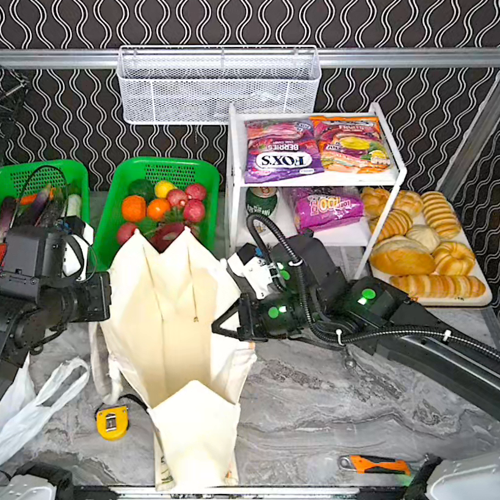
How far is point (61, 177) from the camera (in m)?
1.187
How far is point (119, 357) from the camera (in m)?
0.627
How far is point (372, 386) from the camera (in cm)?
90.4
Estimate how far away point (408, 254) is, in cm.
102.0
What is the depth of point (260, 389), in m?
0.903
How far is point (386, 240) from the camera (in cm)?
107.2
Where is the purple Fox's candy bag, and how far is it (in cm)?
(273, 149), 79.4 cm
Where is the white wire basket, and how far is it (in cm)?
(176, 84), 103.7 cm
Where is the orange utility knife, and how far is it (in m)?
(362, 464), 0.804 m
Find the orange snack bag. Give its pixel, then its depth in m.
(356, 145), 0.795 m
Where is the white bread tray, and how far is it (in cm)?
(481, 301), 101.3 cm
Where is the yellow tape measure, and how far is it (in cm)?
(113, 422), 83.9 cm
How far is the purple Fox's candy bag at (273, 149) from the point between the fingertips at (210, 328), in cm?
32.6
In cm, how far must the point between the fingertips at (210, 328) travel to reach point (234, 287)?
7.5
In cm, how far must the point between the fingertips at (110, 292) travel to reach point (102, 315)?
11.0
